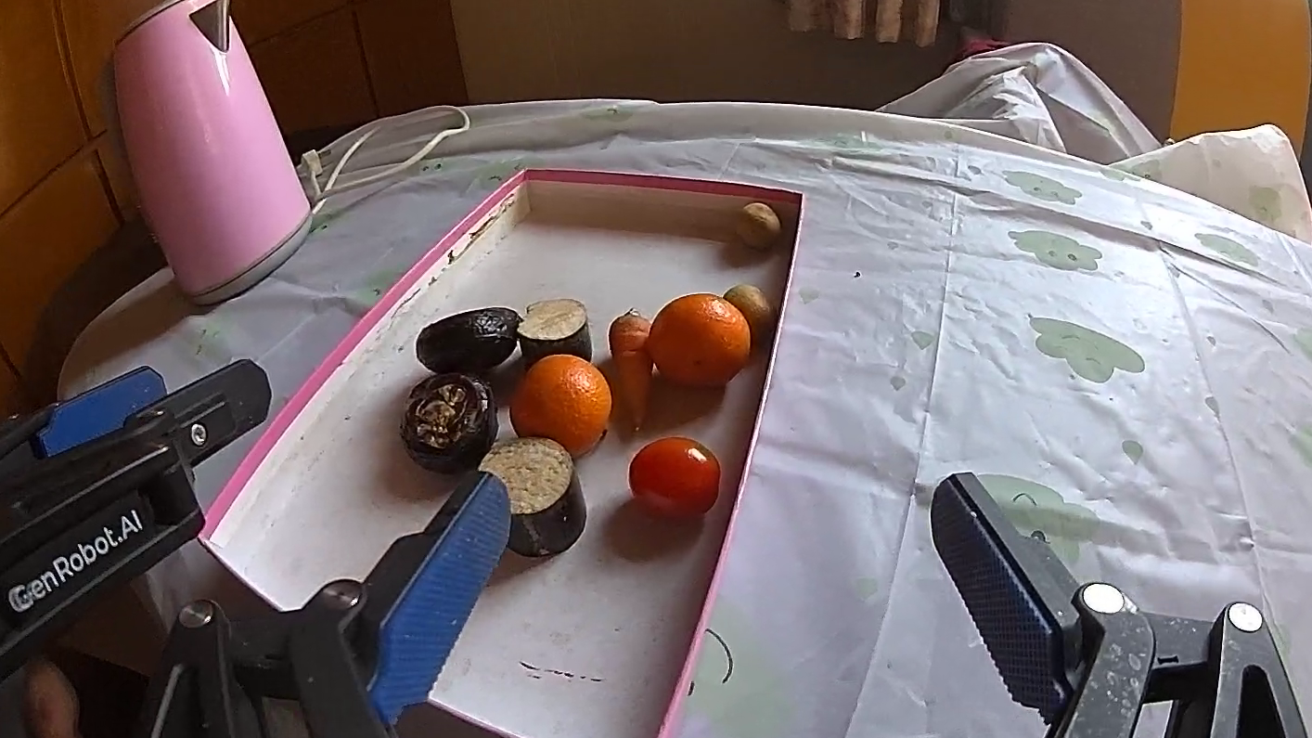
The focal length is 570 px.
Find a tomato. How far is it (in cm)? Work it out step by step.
Position in the image: (675, 478)
Edge pixels: (628, 479), (721, 479)
Span in pixels = 721 - 628 = 93 px
Real span ≈ 3.1 cm
Distance from the camera = focal length * real span / span in pixels = 570 * 3.1 / 93 = 19.0 cm
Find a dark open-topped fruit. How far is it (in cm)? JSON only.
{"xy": [448, 422], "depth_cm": 19.8}
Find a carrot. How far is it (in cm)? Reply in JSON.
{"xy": [632, 365], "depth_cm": 23.6}
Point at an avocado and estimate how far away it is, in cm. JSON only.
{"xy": [469, 339], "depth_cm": 21.9}
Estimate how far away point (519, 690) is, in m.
0.139
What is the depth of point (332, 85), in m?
1.107
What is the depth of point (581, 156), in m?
0.430
